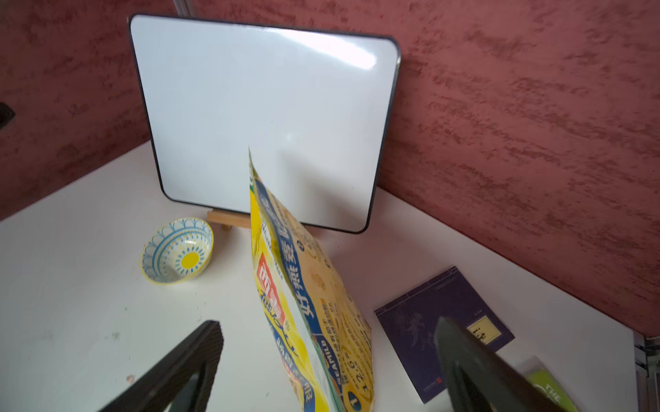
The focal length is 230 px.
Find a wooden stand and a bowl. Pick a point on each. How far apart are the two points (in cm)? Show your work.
Wooden stand: at (230, 219), depth ≈ 45.0 cm
Bowl: at (177, 249), depth ≈ 45.5 cm
Difference in the image plane ≈ 12.0 cm
Depth difference = 45.5 − 45.0 = 0.5 cm
Straight-line distance = √(difference in the image plane² + depth difference²) = √(12.0² + 0.5²) = 12.0 cm
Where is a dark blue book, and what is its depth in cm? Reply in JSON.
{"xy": [445, 296], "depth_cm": 41.6}
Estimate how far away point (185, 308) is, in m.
0.41
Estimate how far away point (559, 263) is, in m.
0.43
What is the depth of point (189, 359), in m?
0.07
